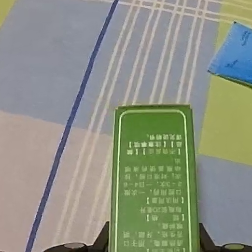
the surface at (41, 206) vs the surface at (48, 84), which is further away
the surface at (48, 84)

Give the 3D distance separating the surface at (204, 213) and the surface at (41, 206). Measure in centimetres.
8.4 centimeters

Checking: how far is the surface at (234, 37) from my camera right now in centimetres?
21.8 centimeters

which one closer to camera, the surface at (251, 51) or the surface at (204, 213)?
the surface at (204, 213)

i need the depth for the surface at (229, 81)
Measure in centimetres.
20.7 centimeters

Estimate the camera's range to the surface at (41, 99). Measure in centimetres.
21.0 centimeters

